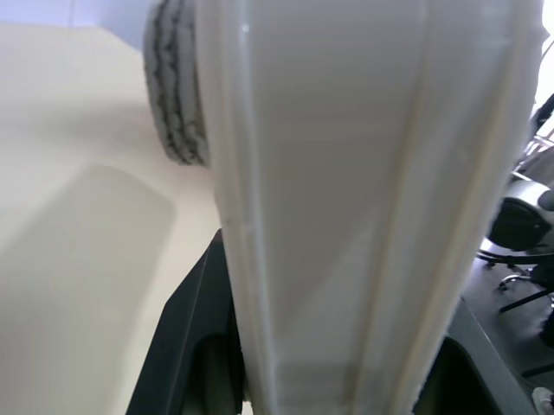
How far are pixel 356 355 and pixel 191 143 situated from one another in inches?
1.85

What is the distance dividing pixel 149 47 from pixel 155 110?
10mm

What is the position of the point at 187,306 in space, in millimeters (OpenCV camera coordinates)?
(-17, 18, 64)

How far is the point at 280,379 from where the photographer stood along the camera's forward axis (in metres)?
0.060

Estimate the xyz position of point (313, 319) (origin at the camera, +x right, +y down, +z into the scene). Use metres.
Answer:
(0.006, 0.018, 0.056)

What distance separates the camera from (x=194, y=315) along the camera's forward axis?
62 millimetres

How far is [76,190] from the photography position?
241 mm

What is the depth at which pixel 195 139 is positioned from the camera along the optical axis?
0.199 ft

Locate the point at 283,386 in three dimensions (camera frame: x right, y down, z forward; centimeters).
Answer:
(0.1, 3.2, 6.1)

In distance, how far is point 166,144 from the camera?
0.204ft

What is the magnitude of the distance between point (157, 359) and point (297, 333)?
0.024 m

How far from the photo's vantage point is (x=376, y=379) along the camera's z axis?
6.0 cm

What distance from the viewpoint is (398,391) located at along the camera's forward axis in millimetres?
60

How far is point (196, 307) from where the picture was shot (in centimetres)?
6.3

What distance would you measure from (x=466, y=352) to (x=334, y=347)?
0.074 feet

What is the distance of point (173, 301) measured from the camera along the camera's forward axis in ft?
0.214
